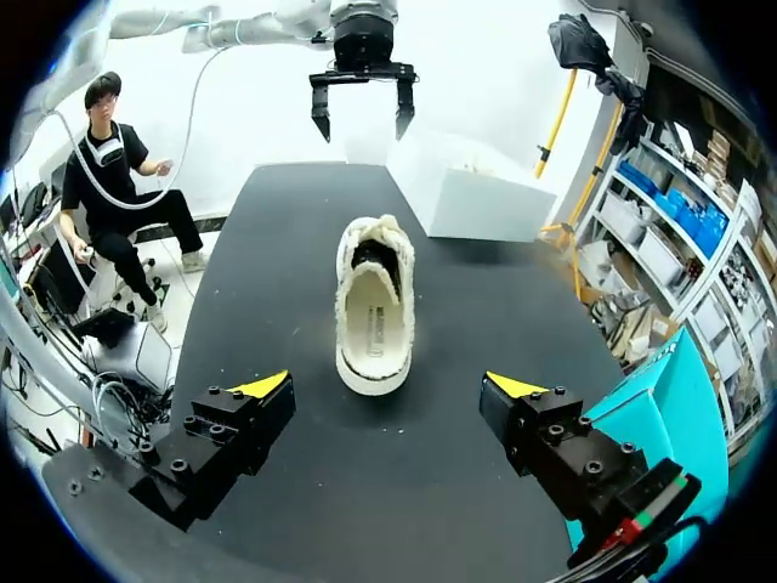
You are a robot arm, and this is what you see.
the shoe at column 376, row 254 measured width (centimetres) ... 7.5
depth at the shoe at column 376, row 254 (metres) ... 0.292
